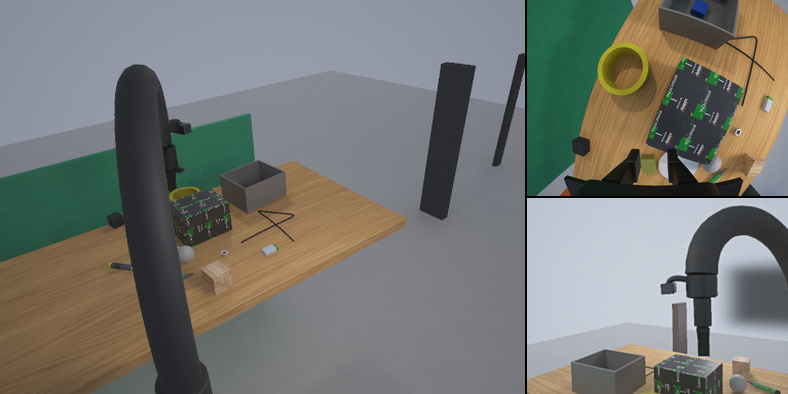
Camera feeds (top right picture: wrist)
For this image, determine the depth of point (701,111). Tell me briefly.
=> Point (701,111) appears at a camera distance of 6.8 in.
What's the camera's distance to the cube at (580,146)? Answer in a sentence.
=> The camera's distance to the cube at (580,146) comes out to 9.6 in.
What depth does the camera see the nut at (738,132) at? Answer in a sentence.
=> The distance between the lens and the nut at (738,132) is 10.1 in.
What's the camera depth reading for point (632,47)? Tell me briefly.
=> The depth at point (632,47) is 8.4 in.
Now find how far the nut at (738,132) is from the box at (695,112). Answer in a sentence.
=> distance from the box at (695,112) to the nut at (738,132) is roughly 6.9 in
